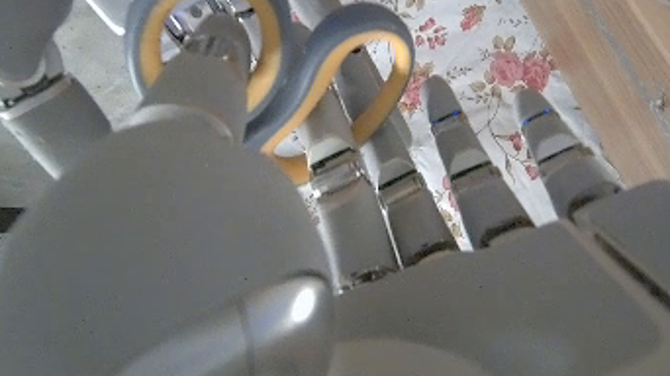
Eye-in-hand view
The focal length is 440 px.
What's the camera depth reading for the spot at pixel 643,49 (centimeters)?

32.0

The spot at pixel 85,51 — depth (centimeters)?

98.6

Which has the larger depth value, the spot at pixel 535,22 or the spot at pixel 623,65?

spot at pixel 535,22

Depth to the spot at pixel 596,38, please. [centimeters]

40.7

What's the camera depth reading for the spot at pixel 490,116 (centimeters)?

69.1

